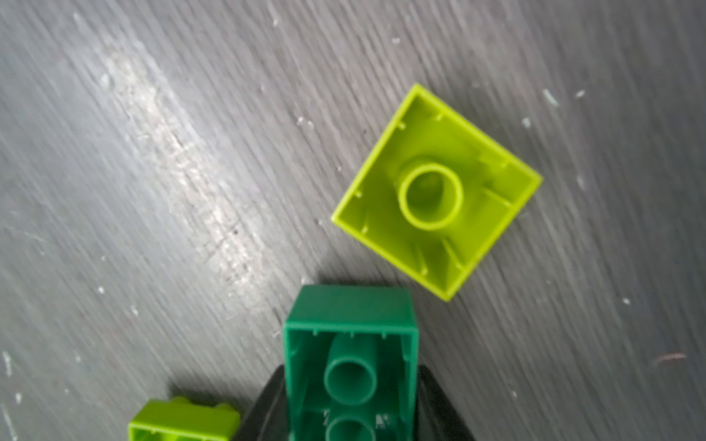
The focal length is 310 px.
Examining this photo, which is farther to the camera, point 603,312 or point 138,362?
point 138,362

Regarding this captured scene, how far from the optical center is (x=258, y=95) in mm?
86

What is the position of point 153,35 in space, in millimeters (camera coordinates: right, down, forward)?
(-55, -48, 85)

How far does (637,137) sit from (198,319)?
0.138 m

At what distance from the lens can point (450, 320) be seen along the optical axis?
9.8cm

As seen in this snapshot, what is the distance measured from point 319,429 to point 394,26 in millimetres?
91

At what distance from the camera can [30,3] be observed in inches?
3.38

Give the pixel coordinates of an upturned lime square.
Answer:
[435, 194]

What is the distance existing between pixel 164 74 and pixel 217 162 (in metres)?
0.027

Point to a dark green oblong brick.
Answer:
(350, 355)

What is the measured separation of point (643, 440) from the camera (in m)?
0.102

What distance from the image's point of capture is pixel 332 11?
0.259 ft

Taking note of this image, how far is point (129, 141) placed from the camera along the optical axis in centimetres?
9.3

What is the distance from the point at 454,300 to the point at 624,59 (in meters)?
0.075

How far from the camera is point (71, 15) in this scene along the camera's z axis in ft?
0.281

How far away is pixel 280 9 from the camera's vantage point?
0.263 feet

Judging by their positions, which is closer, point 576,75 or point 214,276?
point 576,75

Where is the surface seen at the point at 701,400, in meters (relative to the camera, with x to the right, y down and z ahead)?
(0.108, 0.051, 0.097)

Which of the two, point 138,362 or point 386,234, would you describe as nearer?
point 386,234
